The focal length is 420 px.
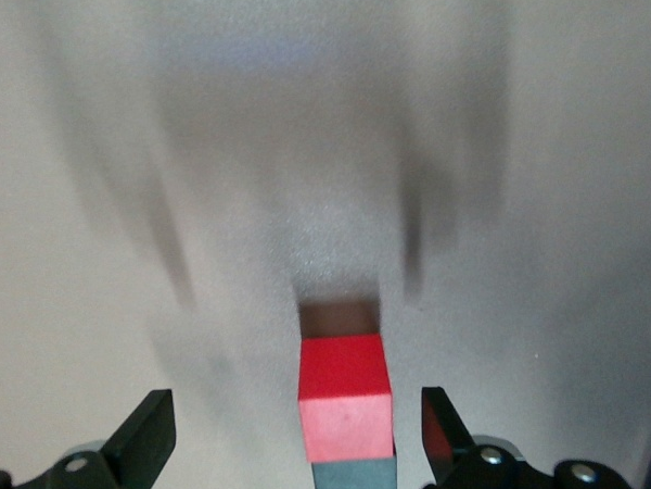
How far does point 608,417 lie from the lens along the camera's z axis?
0.212m

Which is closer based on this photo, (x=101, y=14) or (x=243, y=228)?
(x=101, y=14)

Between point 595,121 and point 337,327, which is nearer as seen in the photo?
point 595,121

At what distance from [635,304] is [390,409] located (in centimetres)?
12.0

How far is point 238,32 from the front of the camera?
0.133 m

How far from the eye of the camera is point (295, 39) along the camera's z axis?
13.4 cm

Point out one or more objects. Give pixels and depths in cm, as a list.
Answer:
- red cube [345,397]: 15.2 cm

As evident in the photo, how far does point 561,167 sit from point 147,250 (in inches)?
6.37

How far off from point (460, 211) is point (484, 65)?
52mm

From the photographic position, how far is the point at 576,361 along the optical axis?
0.642 feet

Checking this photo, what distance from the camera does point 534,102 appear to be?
14.4cm

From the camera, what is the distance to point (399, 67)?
0.138 metres

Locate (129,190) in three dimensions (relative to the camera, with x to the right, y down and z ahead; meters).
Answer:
(-0.073, -0.020, 0.156)

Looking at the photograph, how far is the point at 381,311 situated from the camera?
0.181m

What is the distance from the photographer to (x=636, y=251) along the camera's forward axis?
17.0 cm

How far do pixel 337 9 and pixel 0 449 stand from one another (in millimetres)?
260

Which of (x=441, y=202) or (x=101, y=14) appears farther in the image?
(x=441, y=202)

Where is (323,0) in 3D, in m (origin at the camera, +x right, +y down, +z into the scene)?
(-0.001, -0.076, 0.130)
